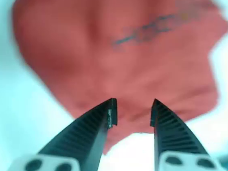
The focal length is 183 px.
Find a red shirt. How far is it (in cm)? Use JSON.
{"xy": [114, 50], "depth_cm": 17.6}
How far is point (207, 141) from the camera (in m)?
0.219
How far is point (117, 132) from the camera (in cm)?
21.2
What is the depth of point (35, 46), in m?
0.173
